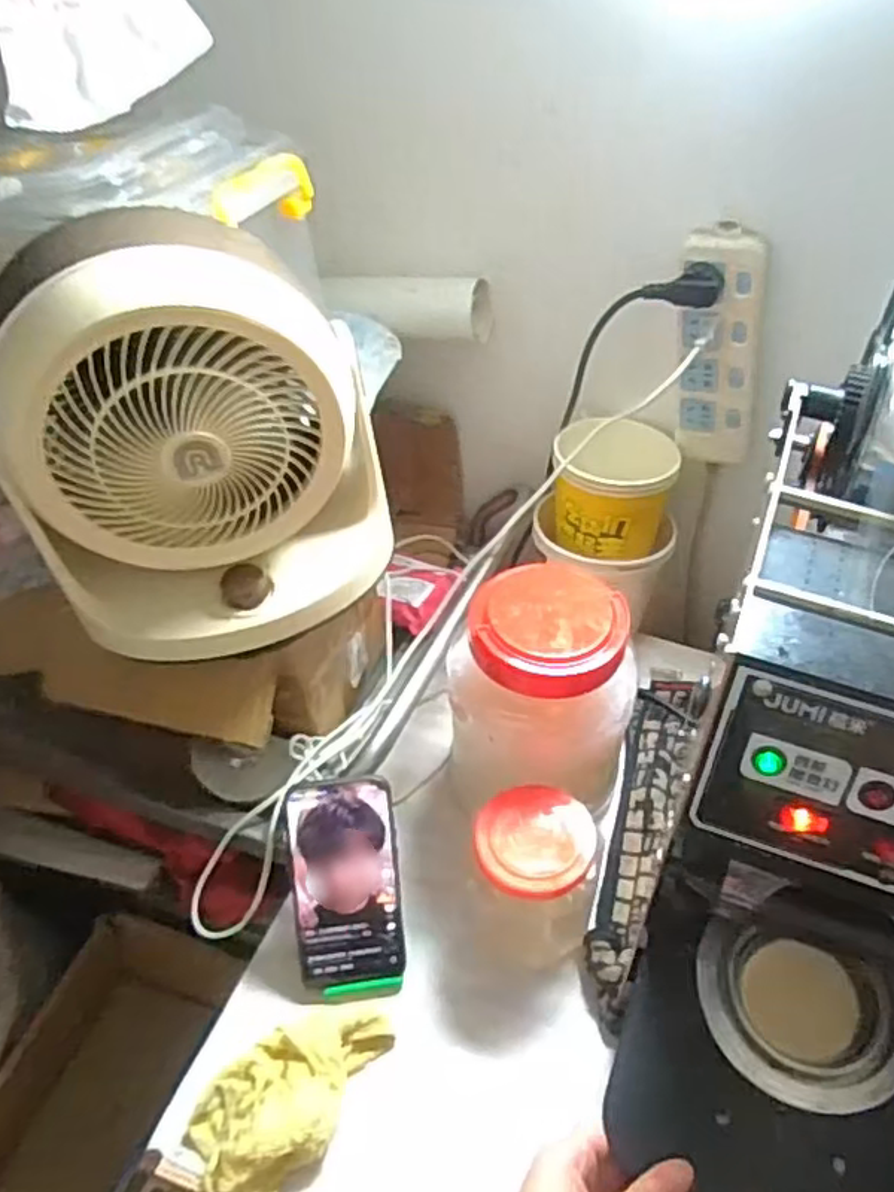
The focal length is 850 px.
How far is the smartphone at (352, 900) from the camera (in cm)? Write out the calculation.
Edges: (336, 782), (356, 997)
Actual size across the line of sight ≈ 16.4 cm
Size in the image = √((356 − 336)² + (997 − 782)²) = 216 px
Depth = focal length × actual size ÷ size in the image = 850 × 16.4 ÷ 216 = 64.5 cm
